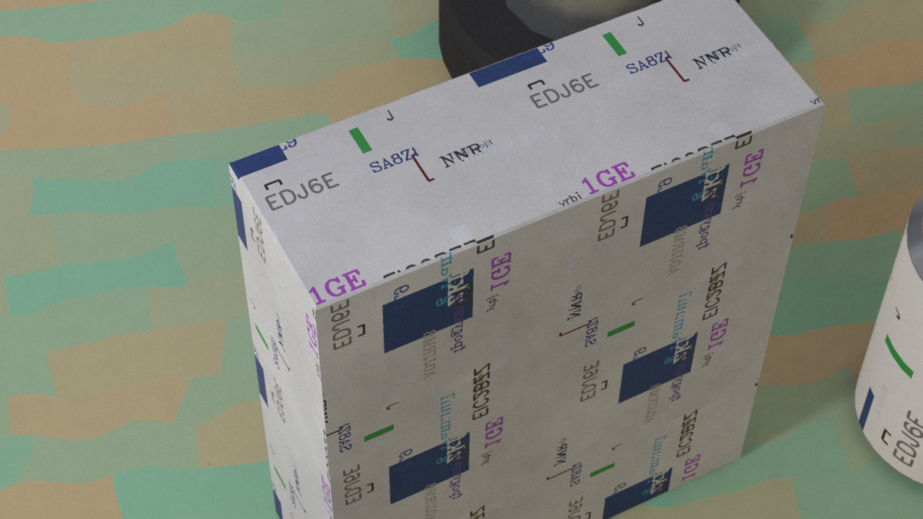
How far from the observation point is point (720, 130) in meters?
0.545

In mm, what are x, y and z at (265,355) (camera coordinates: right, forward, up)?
(-63, 596, -30)

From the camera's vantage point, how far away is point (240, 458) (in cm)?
70.7

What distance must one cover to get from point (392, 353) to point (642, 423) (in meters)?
0.140

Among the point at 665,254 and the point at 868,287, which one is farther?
the point at 868,287

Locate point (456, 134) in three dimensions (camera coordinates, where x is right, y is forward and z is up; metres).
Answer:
(-0.002, 0.543, 0.036)

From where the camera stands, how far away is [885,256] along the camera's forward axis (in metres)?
0.770

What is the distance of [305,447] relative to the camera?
0.592m

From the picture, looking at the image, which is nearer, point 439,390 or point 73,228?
point 439,390

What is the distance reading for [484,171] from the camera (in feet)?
1.754

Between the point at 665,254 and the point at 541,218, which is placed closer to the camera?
the point at 541,218

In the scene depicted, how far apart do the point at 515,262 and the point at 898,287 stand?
18.0 cm

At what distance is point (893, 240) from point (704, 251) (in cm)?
21.9

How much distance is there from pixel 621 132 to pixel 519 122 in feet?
0.098

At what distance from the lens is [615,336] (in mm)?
594

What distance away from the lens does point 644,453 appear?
66.6 centimetres

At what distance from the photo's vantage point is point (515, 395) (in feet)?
1.939

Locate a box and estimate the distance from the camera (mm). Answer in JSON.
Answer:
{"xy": [528, 275], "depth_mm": 543}
